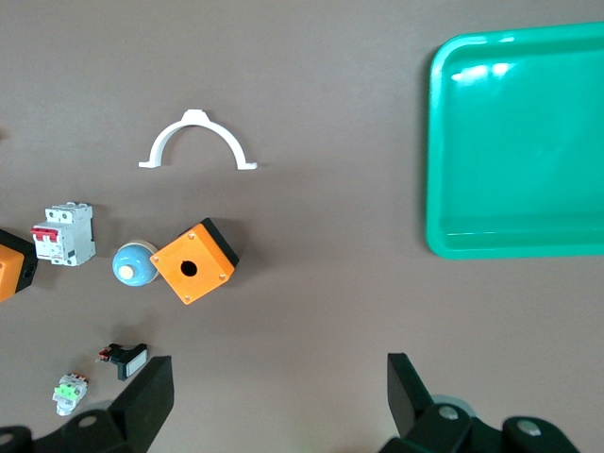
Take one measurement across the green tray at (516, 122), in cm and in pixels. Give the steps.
Physical size ≈ 26.2 cm
Edges: (515, 30), (515, 256)
Apparent size = 256 − 30 = 226 px
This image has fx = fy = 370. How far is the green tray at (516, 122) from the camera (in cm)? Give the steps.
Distance from the camera = focal length × physical size / apparent size = 370 × 26.2 / 226 = 42.9 cm
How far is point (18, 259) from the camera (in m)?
0.495
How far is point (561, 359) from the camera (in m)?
0.530
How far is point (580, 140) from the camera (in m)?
0.441
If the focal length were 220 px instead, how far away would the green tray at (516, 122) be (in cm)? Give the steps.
Distance from the camera = focal length × physical size / apparent size = 220 × 26.2 / 226 = 25.5 cm
